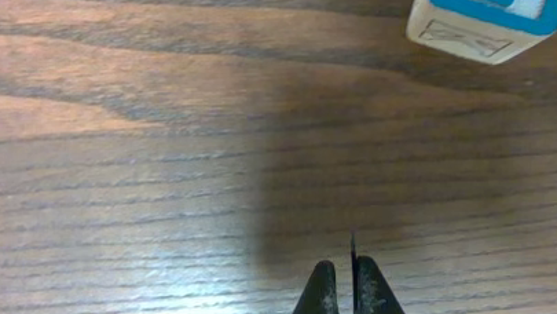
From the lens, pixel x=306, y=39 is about 0.127 m away.
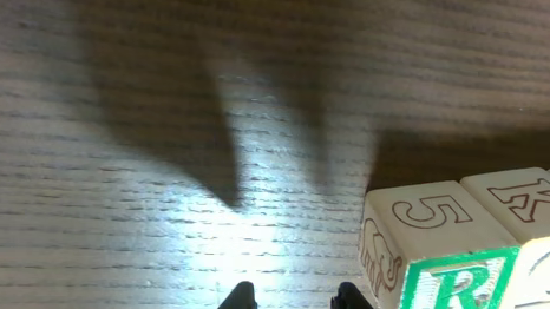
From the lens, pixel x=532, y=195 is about 0.104 m away.
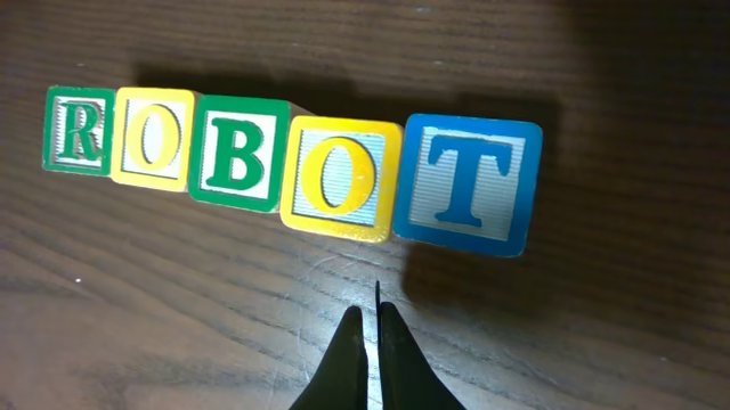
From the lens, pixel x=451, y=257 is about 0.116 m away.
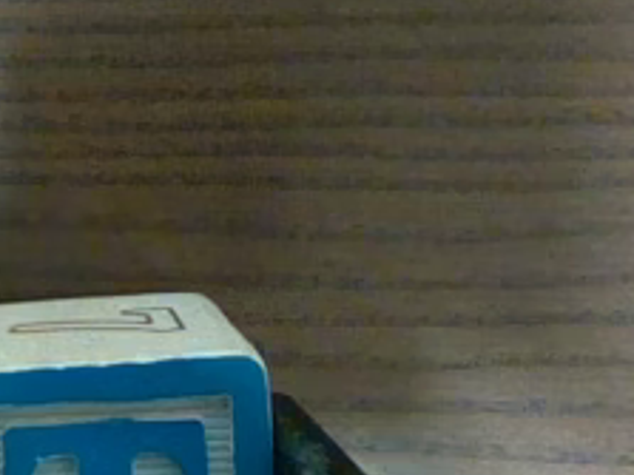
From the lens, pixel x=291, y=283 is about 0.113 m away.
